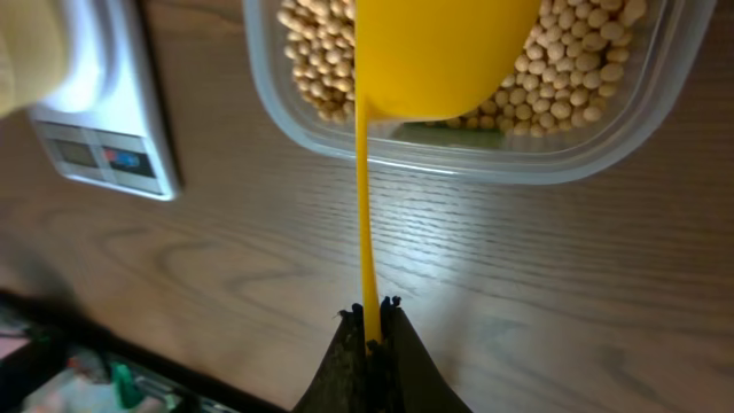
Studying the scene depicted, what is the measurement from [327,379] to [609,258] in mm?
205

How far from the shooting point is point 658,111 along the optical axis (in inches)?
4.45

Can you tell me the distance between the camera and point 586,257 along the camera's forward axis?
0.21 meters

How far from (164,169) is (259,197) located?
0.09 meters

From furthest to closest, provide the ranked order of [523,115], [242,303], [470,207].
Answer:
[242,303]
[470,207]
[523,115]

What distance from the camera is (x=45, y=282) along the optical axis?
0.54 meters

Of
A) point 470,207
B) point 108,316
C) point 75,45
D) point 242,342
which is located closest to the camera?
point 470,207

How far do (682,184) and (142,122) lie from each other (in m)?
0.35

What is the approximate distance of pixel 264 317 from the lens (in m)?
0.36

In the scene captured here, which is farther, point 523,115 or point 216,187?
point 216,187

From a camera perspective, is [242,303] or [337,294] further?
[242,303]

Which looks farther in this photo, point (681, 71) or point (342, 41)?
point (342, 41)

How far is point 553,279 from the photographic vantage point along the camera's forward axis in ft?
0.74

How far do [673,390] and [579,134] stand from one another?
193 mm

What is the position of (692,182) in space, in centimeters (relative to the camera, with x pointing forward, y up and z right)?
(17.9, 1.1, 16.0)

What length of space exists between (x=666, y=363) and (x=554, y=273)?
0.270ft

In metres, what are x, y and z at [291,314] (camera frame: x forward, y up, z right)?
(0.340, -0.101, -0.065)

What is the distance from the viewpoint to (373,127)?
17.1 cm

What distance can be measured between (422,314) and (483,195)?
0.351 ft

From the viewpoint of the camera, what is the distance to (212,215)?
0.33 meters

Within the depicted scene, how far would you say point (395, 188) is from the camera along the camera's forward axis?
247 millimetres

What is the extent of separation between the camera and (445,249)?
0.25 metres

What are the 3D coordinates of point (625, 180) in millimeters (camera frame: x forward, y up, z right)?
(190, 12, 135)
